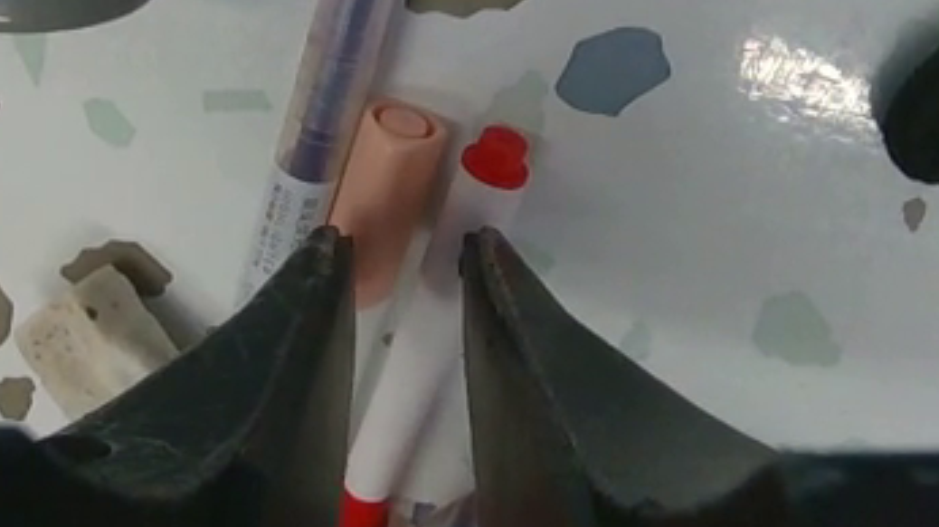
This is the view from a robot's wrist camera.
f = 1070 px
Estimate how much forward motion is left before the fingertips draw level with the beige cap. [cm] Use a full sentence.
Answer: For the fingertips to be even with the beige cap, the arm must advance 0.9 centimeters.
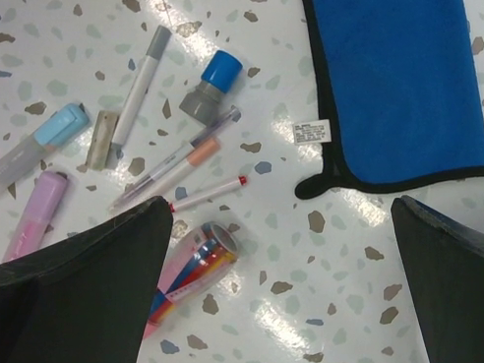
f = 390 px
Estimate how much forward motion is left before the fingertips draw level with the lilac marker at 47,193. [cm] Use a full sentence.
Answer: For the fingertips to be even with the lilac marker at 47,193, the arm must advance 11.4 centimeters.
